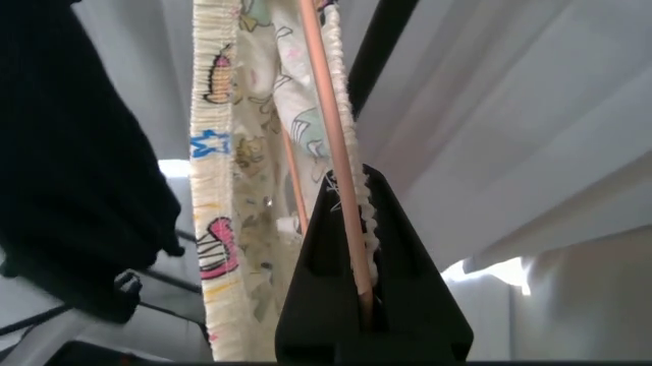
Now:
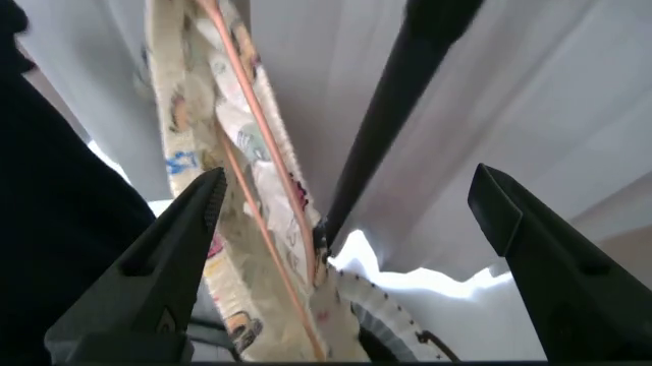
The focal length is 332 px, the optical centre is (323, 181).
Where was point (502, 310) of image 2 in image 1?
[469, 304]
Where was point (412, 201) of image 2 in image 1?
[398, 182]
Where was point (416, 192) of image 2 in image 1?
[403, 173]
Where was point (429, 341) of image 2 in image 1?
hidden
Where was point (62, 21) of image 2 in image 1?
out of view
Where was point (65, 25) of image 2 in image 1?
out of view
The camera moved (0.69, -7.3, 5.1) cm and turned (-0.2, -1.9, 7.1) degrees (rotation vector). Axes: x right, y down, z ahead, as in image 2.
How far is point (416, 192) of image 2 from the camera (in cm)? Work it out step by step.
Match in image 1: (403, 173)
Lens distortion: small
Without the rotation = (403, 173) rotated by (0.2, 1.9, -7.1) degrees = (413, 161)
Shift in y = 161 − 192 = -31 px
Pixels from centre = 161 − 181 = -20 px
Depth = (focal length × move down − pixels from centre × move ahead) / shift = (332 × (-7.3) − (-20) × 5.1) / (-31) = (-2423.6 − (-102)) / (-31) = -2321.6 / (-31) = 74.9 cm
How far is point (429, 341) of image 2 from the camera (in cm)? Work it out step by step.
Match in image 1: hidden, so can't triangulate
Estimated depth ≈ 61.7 cm
